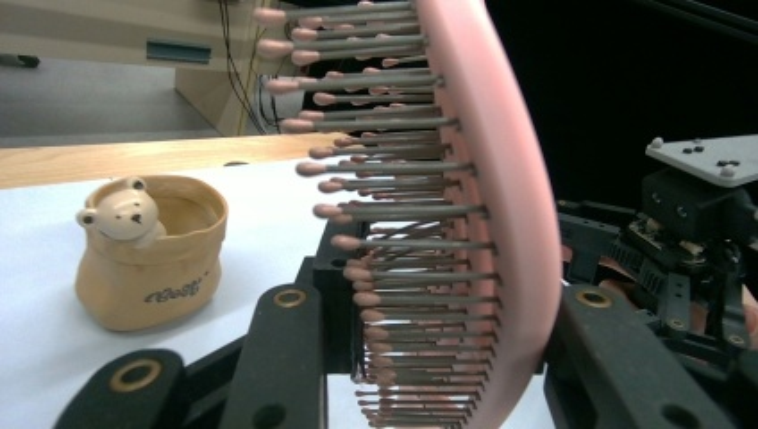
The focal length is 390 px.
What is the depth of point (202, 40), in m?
1.377
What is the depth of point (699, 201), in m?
0.208
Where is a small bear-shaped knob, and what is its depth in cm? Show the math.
Pixel: (122, 217)
Opposite edges: (107, 196), (142, 248)
Apparent size = √((142 - 107)² + (248 - 196)²) = 63 px
Actual size ≈ 3.2 cm
Distance from the camera = focal length × actual size / apparent size = 390 × 3.2 / 63 = 19.8 cm
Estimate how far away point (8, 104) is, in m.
1.388
